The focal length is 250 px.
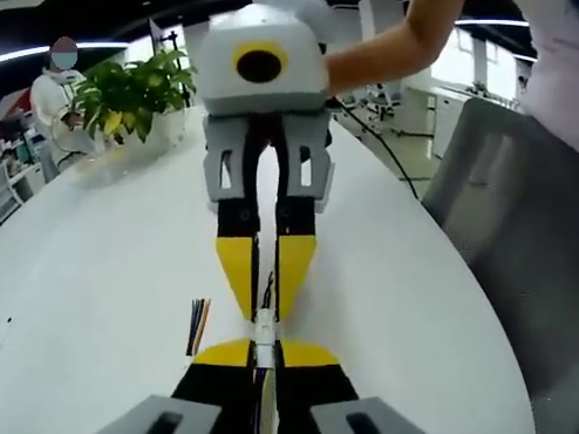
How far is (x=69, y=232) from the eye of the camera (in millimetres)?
321

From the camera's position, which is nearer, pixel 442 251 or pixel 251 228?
pixel 251 228

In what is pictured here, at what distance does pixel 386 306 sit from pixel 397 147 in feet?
10.210

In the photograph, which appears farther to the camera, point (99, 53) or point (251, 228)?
point (99, 53)

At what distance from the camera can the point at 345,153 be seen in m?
0.488

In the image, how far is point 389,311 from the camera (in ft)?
0.608

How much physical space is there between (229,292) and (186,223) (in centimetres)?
14.5

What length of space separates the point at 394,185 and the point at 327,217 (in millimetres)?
140

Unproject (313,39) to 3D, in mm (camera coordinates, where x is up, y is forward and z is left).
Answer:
(98, 111, -15)

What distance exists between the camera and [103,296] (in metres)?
0.206

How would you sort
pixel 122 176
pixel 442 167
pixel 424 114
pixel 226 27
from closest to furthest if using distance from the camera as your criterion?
1. pixel 226 27
2. pixel 442 167
3. pixel 122 176
4. pixel 424 114

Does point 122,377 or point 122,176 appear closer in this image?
point 122,377

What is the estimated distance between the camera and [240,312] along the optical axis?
196mm

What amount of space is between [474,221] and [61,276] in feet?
1.793

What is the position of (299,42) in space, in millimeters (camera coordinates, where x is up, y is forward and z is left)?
(95, 110, -7)

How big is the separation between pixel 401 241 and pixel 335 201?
0.366 ft

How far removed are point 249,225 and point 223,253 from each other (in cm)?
2.1

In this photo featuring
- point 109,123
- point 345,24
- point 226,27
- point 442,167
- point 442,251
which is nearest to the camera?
point 226,27

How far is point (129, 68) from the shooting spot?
43.9cm

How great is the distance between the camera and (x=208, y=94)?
12.6 centimetres

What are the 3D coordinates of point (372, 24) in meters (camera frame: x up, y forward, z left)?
(3.842, 3.626, -1.748)

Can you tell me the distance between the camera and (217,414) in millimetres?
47

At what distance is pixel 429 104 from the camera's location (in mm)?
2954
